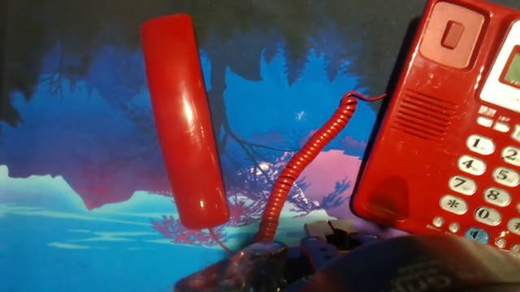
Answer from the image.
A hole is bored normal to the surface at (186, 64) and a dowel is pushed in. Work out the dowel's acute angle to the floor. about 79°
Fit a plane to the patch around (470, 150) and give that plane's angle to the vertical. about 79°
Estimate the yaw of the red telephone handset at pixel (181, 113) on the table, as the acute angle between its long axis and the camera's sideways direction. about 79°
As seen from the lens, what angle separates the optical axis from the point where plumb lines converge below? about 2°
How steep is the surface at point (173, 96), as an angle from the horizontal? about 4°
